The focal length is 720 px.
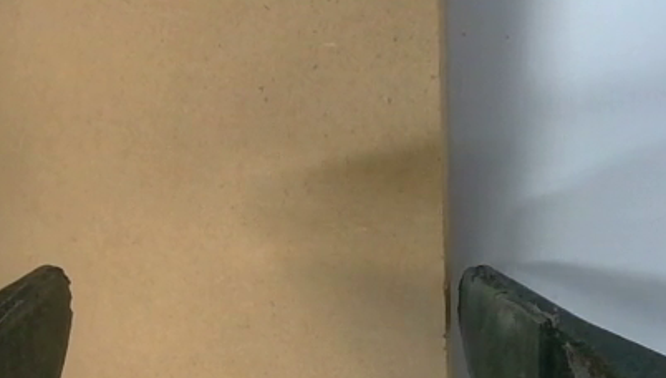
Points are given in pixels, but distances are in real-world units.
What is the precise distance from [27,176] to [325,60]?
0.422 feet

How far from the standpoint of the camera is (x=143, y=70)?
194mm

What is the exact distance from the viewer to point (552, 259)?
0.537 feet

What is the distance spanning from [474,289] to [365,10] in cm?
6.2

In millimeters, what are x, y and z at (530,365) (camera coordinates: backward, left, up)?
(-112, -30, -27)

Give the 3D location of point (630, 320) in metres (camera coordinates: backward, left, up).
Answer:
(-0.158, -0.063, -0.028)

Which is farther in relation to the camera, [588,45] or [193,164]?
[193,164]

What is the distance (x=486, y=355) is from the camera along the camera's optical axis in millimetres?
134

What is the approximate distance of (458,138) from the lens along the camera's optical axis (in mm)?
167

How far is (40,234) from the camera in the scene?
24.1 cm

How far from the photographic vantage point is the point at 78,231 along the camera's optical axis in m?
0.228

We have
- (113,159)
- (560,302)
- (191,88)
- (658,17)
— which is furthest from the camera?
(113,159)

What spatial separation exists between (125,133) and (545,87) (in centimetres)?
11.6

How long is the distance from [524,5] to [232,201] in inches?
3.35

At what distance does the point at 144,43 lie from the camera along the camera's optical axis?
192mm

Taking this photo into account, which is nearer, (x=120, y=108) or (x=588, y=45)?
(x=588, y=45)

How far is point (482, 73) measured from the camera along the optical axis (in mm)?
160

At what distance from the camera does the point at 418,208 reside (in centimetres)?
15.8

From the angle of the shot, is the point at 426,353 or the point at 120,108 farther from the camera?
the point at 120,108

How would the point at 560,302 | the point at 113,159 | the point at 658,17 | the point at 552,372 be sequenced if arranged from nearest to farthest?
1. the point at 552,372
2. the point at 658,17
3. the point at 560,302
4. the point at 113,159

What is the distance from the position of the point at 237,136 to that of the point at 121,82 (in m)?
0.044

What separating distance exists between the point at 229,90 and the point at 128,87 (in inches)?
1.48

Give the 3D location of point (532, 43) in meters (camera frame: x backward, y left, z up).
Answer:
(-0.153, -0.041, 0.030)
